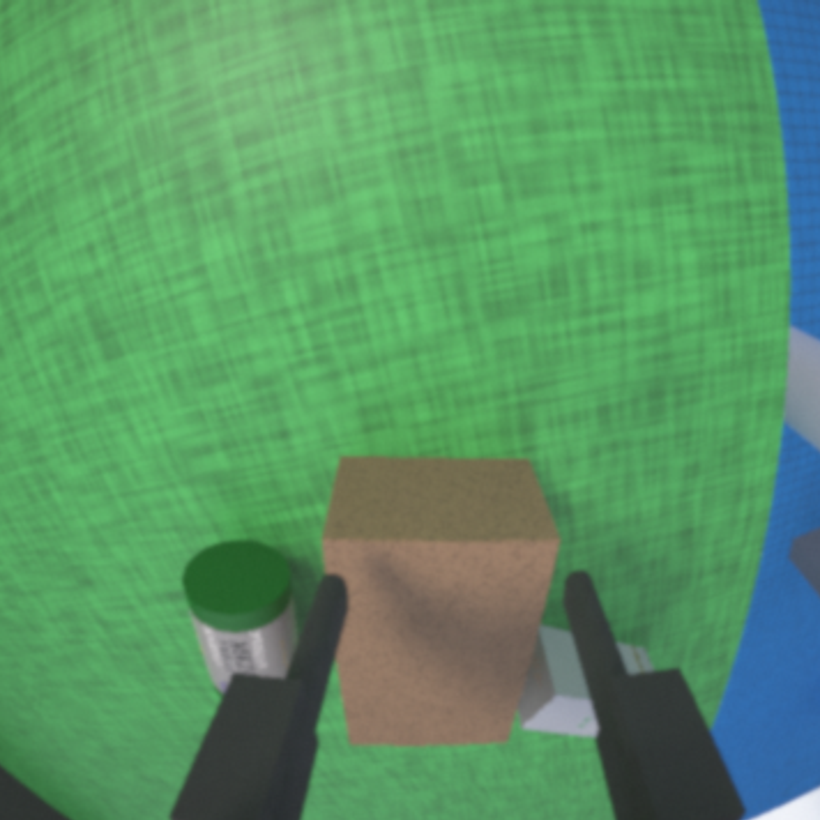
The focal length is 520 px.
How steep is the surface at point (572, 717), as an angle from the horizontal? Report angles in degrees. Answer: Approximately 0°.
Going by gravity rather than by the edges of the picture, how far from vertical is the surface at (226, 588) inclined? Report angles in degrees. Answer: Approximately 0°.
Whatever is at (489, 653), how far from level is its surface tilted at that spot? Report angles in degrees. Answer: Approximately 0°.
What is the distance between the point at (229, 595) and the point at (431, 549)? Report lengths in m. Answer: Approximately 0.126 meters.
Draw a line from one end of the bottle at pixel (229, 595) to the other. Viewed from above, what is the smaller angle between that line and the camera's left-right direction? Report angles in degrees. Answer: Approximately 86°.
